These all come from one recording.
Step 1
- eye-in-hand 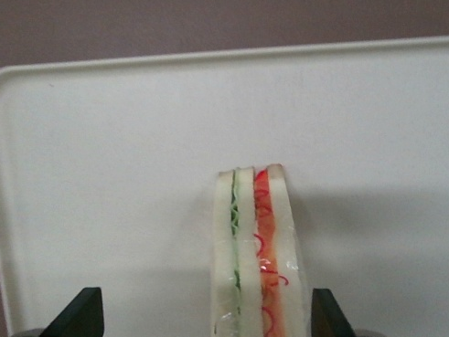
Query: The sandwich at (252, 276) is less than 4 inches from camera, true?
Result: No
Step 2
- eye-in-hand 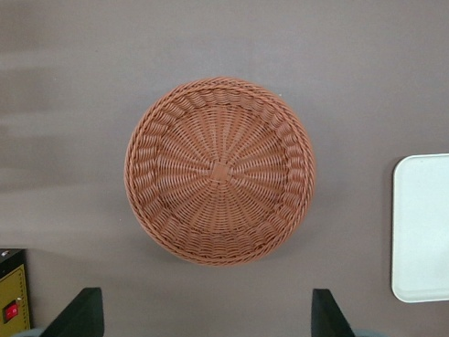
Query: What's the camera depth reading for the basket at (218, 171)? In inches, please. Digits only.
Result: 23.1
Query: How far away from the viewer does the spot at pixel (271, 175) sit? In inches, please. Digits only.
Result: 23.0
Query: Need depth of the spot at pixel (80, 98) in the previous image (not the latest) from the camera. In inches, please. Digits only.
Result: 10.2
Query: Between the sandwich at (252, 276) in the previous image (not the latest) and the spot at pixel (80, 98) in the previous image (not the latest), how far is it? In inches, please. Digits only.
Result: 6.8
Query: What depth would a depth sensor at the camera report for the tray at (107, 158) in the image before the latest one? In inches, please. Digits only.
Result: 10.3
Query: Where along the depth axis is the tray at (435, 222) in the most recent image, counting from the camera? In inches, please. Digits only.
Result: 23.6
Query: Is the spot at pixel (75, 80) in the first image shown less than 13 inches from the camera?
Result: Yes
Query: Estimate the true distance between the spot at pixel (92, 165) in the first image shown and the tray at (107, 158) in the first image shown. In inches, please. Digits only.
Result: 0.5
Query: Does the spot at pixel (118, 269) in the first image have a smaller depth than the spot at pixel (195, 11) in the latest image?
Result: Yes
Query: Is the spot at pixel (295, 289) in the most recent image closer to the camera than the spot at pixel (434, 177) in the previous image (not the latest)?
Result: No
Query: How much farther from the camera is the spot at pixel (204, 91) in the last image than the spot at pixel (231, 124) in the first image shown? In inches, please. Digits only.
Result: 11.1
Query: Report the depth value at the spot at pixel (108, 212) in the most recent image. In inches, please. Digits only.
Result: 24.2
